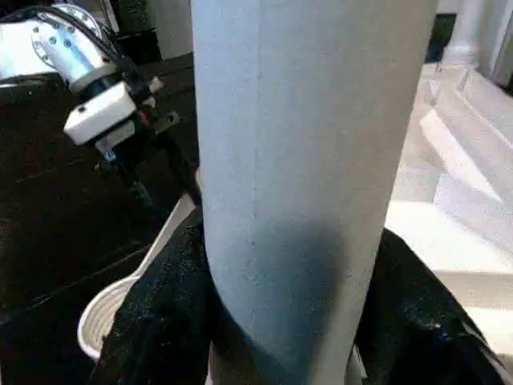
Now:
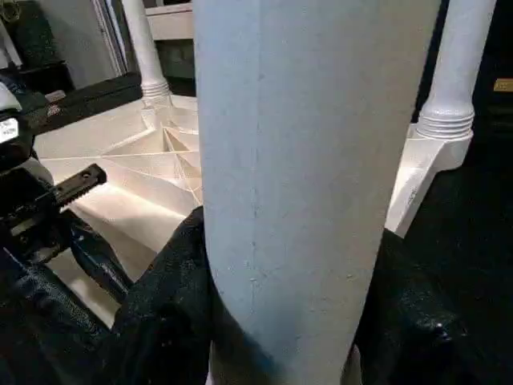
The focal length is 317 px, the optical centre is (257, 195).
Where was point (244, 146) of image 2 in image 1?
moved
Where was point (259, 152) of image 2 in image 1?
moved
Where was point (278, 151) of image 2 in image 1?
moved
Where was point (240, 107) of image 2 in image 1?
moved
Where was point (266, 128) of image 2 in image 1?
moved
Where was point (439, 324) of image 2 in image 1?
on the gripper
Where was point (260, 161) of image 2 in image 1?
moved
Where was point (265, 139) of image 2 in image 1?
moved
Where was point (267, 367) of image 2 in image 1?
on the gripper
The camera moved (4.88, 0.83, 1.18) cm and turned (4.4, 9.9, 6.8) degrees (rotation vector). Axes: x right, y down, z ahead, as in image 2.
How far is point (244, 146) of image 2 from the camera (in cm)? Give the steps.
Same point in image 1: it moved, so can't triangulate
Depth by eye ≈ 5.2 cm
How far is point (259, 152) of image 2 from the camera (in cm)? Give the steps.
Same point in image 1: it moved, so can't triangulate
Depth by eye ≈ 5.1 cm
